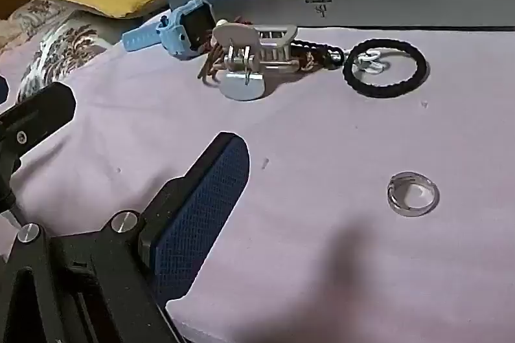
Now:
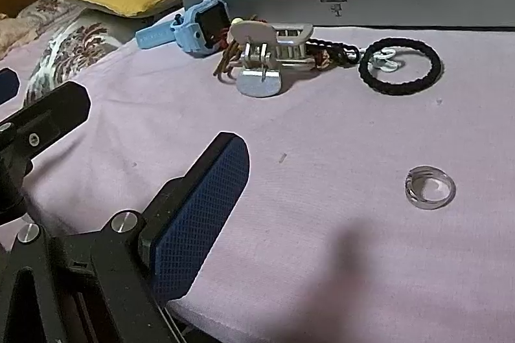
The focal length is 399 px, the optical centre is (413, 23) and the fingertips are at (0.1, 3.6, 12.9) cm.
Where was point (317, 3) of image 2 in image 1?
[302, 4]
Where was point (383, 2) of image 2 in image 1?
[368, 3]
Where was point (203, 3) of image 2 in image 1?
[187, 5]
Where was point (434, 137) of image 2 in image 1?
[419, 142]
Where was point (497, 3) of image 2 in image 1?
[485, 2]
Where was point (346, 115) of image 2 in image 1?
[330, 119]
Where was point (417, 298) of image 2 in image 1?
[400, 309]
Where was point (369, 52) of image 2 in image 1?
[354, 54]
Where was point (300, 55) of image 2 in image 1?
[285, 57]
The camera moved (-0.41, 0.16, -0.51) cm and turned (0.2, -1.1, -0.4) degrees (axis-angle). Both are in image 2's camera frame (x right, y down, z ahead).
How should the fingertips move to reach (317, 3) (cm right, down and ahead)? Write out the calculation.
Match in image 1: (302, 4)
Lens distortion: small
Without the rotation = (302, 4) rotated by (-0.2, 1.1, 0.4) degrees = (310, 5)
Parallax in x = 310 - 317 = -7 px, too small to triangulate
Estimated depth ~ 32.5 cm
Right of the camera ~ -8.0 cm
Down from the camera ~ -1.6 cm
From the fingertips = (right, down, depth) - fingertips = (-8.0, -1.6, 32.5) - (0.1, 3.6, 12.9) = (-8.1, -5.2, 19.6) cm
Between the fingers? no
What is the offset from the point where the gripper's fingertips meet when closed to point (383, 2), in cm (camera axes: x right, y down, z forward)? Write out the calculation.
Match in image 1: (368, 3)
Lens distortion: small
Without the rotation = (368, 3) rotated by (-0.2, 1.1, 0.4) degrees = (376, 4)
Parallax in x = 376 - 383 = -7 px, too small to triangulate
Estimated depth ~ 31.5 cm
Right of the camera = (x - centre x) * depth / focal length = (383 - 413) * 31.5 / 399 = -2.4 cm
Down from the camera = (y - centre y) * depth / focal length = (2 - 23) * 31.5 / 399 = -1.7 cm
From the fingertips = (right, down, depth) - fingertips = (-2.4, -1.7, 31.5) - (0.1, 3.6, 12.9) = (-2.5, -5.3, 18.6) cm
Between the fingers? no
